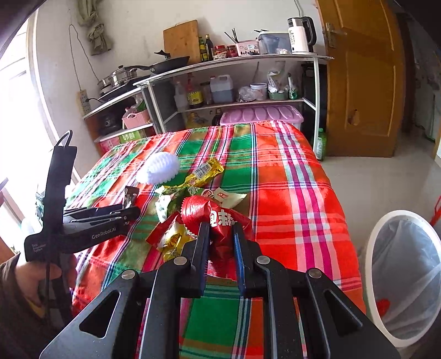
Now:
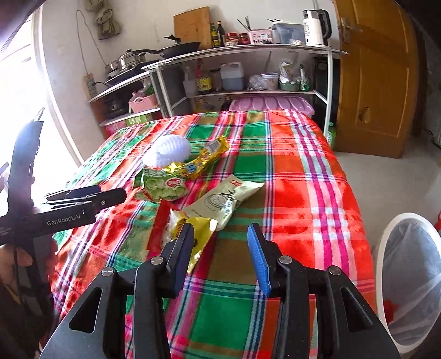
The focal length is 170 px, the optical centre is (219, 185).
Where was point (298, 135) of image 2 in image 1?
[283, 145]
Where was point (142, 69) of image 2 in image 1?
[134, 85]
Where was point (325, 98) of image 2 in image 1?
[314, 104]
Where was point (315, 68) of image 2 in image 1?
[302, 75]
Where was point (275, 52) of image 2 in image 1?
[262, 62]
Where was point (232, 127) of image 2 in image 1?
[220, 141]
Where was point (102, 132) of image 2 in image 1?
[97, 149]
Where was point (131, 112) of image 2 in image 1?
[124, 128]
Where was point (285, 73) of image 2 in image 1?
[274, 83]
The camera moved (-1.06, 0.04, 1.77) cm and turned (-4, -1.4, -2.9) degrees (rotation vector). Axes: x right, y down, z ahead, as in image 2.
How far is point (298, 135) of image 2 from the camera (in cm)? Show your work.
In image 1: (283, 145)
Lens distortion: too large to triangulate
Estimated depth ≈ 26.9 cm
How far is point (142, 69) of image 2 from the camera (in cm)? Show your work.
In image 1: (134, 85)
Lens distortion: too large to triangulate
Estimated depth ≈ 80.1 cm
